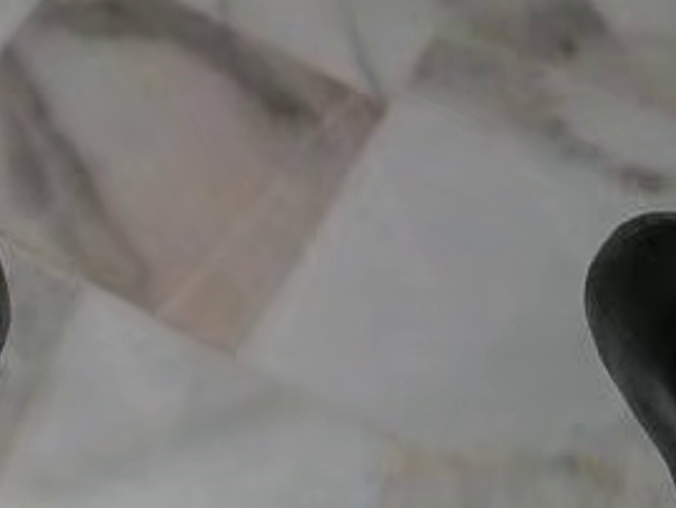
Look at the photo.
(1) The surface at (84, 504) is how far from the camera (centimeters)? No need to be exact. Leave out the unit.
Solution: 69
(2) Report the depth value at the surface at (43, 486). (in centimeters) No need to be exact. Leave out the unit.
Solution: 70
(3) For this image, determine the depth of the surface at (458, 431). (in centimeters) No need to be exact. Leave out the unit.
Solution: 70
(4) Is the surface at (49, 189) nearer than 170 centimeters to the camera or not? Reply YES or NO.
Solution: YES.
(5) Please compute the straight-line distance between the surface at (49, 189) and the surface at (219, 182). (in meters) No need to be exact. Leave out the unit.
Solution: 0.13
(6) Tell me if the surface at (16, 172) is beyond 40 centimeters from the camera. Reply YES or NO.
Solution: YES.
